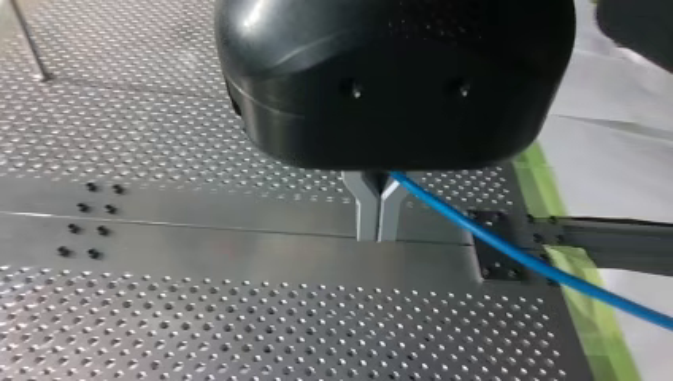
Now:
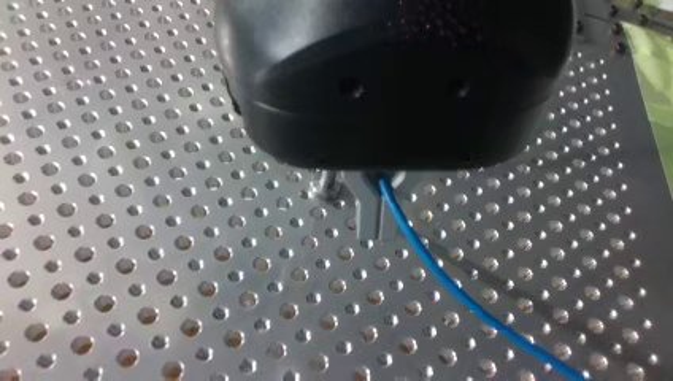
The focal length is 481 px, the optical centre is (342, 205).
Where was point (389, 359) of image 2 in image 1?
out of view
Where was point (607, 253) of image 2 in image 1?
out of view
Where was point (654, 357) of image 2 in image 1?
out of view
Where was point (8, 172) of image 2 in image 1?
out of view
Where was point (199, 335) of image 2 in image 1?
out of view
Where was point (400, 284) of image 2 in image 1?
out of view
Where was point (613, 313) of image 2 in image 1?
out of view
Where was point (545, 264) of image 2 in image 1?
out of view
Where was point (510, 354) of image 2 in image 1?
out of view
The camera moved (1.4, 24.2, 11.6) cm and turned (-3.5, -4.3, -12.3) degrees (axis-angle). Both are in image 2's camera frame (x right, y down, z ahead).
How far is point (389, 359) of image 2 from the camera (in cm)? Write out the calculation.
Same point in image 1: out of view, so can't triangulate
Depth: about 23.0 cm
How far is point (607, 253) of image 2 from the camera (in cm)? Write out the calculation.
Same point in image 1: out of view, so can't triangulate
Depth: about 29.2 cm
